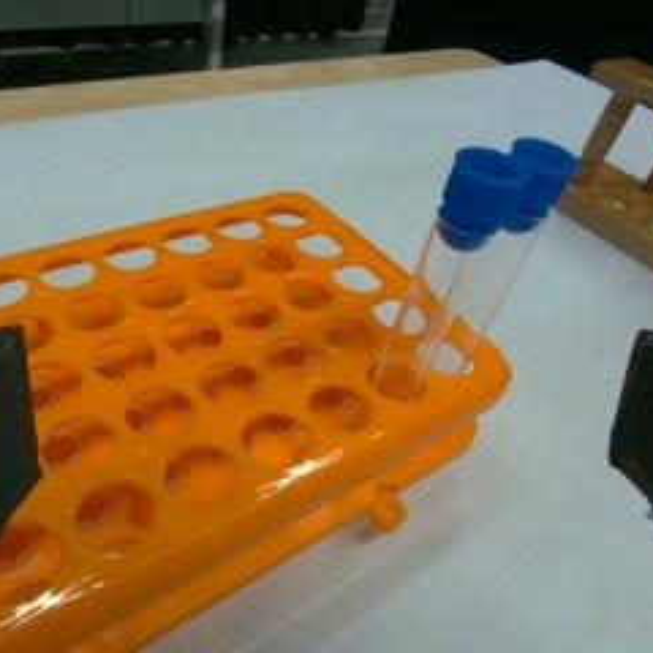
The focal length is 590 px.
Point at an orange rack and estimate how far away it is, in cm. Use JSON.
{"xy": [205, 316], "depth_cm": 18.9}
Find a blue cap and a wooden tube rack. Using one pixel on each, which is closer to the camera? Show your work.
Blue cap: pixel (488, 178), depth ≈ 12.6 cm
Wooden tube rack: pixel (613, 199), depth ≈ 36.6 cm
Comparison: 12.6 < 36.6
Answer: blue cap
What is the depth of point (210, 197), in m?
0.33
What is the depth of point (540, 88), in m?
0.55
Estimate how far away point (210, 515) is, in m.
0.14
